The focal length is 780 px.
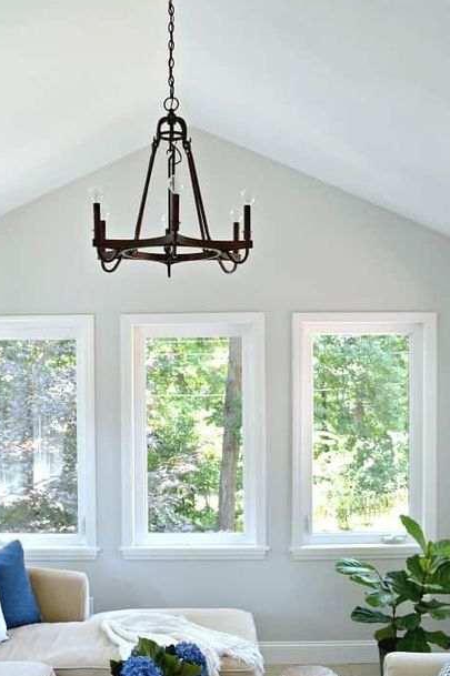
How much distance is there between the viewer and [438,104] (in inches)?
123

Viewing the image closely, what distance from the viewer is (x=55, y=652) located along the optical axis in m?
3.54

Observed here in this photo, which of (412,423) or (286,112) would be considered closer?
(286,112)

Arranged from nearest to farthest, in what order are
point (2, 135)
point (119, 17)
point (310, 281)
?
point (119, 17), point (2, 135), point (310, 281)

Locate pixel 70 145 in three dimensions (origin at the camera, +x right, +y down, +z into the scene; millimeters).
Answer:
(-831, -1029, 4215)

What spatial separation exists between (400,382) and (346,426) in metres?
0.44

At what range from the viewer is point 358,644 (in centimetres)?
468

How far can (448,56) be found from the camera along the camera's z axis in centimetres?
274

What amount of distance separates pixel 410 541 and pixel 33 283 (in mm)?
2812

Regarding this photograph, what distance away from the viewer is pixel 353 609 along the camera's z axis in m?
4.57

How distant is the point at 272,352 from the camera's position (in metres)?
4.73

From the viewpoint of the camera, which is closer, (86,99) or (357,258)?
(86,99)

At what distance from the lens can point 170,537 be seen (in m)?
4.79

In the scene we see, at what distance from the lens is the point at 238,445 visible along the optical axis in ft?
15.8

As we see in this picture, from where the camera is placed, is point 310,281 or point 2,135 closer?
point 2,135

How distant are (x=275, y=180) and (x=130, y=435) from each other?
1.79 meters

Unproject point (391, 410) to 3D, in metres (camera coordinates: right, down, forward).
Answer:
(1.03, 0.45, 4.83)

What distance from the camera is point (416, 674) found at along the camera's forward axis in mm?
3019

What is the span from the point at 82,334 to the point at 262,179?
1.45m

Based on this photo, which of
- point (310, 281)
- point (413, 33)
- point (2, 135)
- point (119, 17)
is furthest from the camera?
point (310, 281)

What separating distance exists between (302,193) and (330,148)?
0.65 meters

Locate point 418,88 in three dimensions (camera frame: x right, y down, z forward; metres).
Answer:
(0.74, -0.95, 3.06)

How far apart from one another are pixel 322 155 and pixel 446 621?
2.86m
